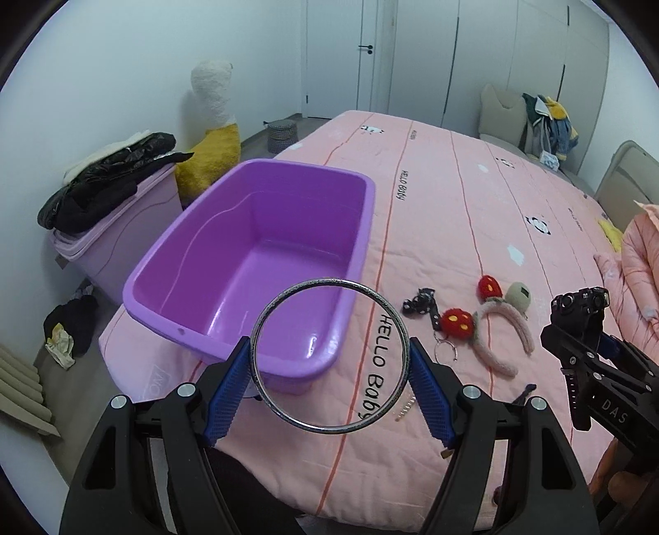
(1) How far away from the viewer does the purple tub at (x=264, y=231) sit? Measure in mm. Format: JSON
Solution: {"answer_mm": 527}
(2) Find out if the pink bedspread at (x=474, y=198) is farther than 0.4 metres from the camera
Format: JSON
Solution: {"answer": true}
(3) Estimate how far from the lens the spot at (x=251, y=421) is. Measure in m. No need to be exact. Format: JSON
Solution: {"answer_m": 0.31}
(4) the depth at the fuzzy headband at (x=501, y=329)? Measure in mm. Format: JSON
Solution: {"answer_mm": 425}
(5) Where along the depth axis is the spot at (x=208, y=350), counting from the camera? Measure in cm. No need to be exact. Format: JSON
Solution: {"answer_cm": 19}
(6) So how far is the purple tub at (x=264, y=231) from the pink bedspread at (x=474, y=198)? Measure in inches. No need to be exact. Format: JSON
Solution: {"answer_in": 27}
